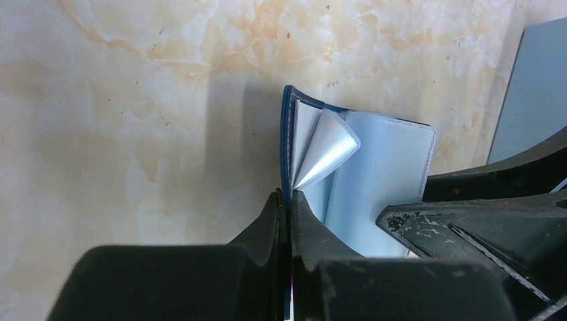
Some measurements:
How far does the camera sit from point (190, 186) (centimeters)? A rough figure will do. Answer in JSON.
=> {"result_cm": 15}
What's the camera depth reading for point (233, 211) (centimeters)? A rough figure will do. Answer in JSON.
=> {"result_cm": 16}
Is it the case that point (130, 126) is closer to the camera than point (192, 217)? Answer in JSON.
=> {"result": true}
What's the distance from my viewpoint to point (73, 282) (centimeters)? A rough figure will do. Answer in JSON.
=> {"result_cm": 3}
